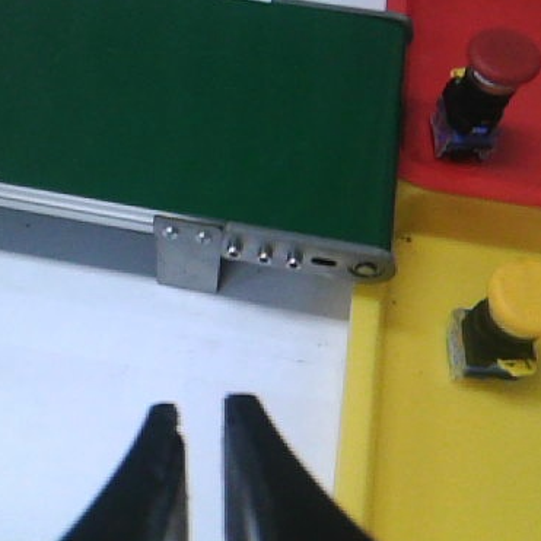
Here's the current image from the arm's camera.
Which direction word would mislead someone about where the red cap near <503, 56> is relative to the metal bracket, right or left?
left
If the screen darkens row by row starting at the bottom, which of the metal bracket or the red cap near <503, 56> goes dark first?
the metal bracket
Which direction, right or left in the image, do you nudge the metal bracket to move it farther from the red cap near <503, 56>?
left
